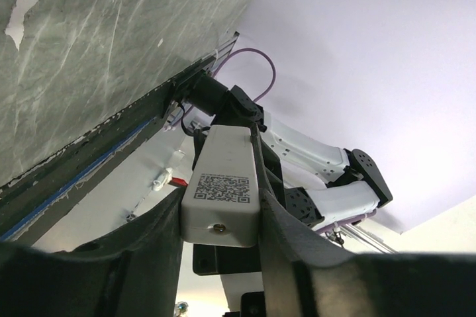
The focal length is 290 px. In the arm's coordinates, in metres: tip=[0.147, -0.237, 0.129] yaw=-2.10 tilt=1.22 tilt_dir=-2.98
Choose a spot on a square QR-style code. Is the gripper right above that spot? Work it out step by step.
Square QR-style code: pixel (220, 187)
Where the gripper would land: (10, 71)
Gap right in the image ~ 0.005 m
Gap up in the image ~ 0.015 m (measured parallel to the ground, though from here the point appears below the landing spot)
Image right, in the arm's axes = (cos(yaw), sin(yaw)) = (cos(-2.10), sin(-2.10)) = (-0.505, -0.863)
Image up, in the arm's axes = (-sin(yaw), cos(yaw)) = (0.863, -0.505)
Move = gap right * image right + gap up * image up = 0.005 * (-0.505, -0.863) + 0.015 * (0.863, -0.505) = (0.010, -0.012) m
New position = tip + move = (0.147, -0.237) + (0.010, -0.012) = (0.157, -0.249) m
Length of the move = sqrt(0.010**2 + (-0.012)**2) = 0.016 m
Lined up (within 0.02 m)? 0.016 < 0.02, so yes
